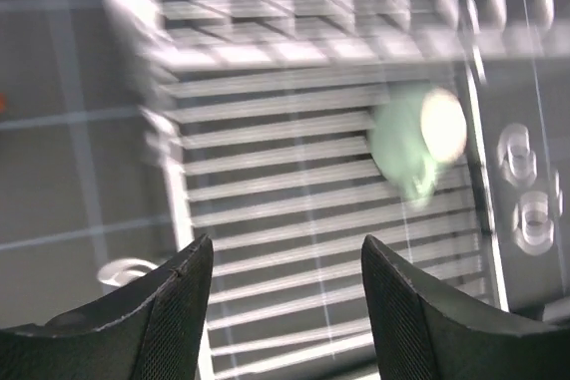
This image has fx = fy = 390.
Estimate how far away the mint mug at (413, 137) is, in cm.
36.4
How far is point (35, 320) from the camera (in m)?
0.360
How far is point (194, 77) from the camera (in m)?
0.398
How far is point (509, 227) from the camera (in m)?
0.472
